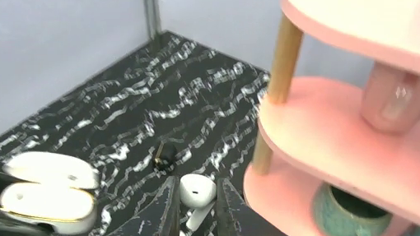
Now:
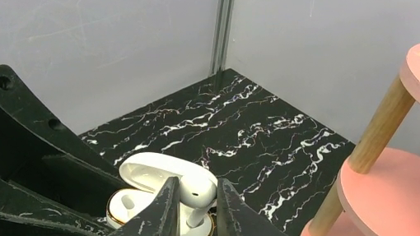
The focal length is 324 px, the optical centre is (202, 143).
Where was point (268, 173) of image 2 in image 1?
[211, 125]
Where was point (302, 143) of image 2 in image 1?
[242, 90]
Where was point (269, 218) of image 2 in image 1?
[217, 167]
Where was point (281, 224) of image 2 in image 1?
[227, 169]
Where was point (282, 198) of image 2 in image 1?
[226, 146]
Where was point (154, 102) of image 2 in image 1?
[93, 77]
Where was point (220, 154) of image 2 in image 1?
[163, 116]
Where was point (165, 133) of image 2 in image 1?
[108, 106]
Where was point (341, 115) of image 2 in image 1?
hidden
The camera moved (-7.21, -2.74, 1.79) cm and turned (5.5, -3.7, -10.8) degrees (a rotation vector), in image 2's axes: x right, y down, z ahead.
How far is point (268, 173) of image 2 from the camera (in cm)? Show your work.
Same point in image 1: (211, 125)
Lens distortion: small
Corrected for the turn = (211, 125) rotated by (-5.5, 3.7, 10.8) degrees = (232, 160)
Shift in x = 232 - 268 = -36 px
Pixels from centre = 232 - 202 = 30 px
Depth = (focal length · move right - pixels from centre · move ahead) / shift = (324 · (-7.21) - 30 · 1.79) / (-36) = (-2336.04 - 53.7) / (-36) = -2389.74 / (-36) = 66.4 cm
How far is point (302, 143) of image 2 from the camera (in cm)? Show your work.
Same point in image 1: (242, 90)
Lens distortion: small
Corrected for the turn = (242, 90) rotated by (-5.5, 3.7, 10.8) degrees = (269, 131)
Shift in x = 269 - 302 = -33 px
Pixels from centre = 269 - 202 = 67 px
Depth = (focal length · move right - pixels from centre · move ahead) / shift = (324 · (-7.21) - 67 · 1.79) / (-33) = (-2336.04 - 119.93) / (-33) = -2455.97 / (-33) = 74.4 cm
